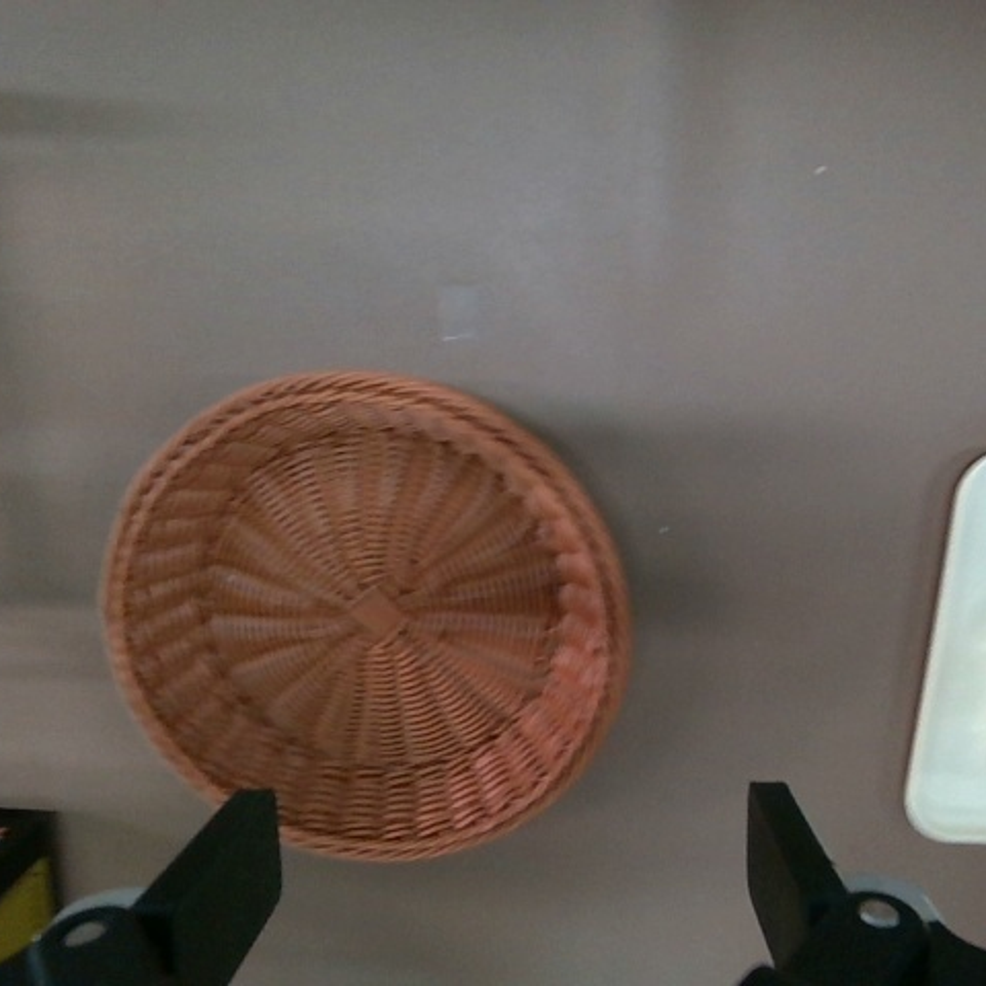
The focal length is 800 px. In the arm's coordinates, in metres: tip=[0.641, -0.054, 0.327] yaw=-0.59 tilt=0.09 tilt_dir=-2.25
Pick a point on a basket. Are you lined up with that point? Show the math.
Basket: pixel (366, 604)
Where the gripper would land: (544, 476)
Gap right in the image ≈ -0.114 m
Gap up in the image ≈ -0.091 m
Image right, in the arm's axes = (cos(yaw), sin(yaw)) = (cos(-0.59), sin(-0.59)) = (0.831, -0.556)
Image up, in the arm's axes = (-sin(yaw), cos(yaw)) = (0.556, 0.831)
Move = gap right × image right + gap up × image up = -0.114 × (0.831, -0.556) + (-0.091) × (0.556, 0.831) = (-0.145, -0.012) m
Target = tip + move = (0.641, -0.054) + (-0.145, -0.012) = (0.496, -0.066) m
Length of the move = √((-0.145)² + (-0.012)²) = 0.145 m
Lined up (within 0.02 m)? 0.145 ≥ 0.02, so no
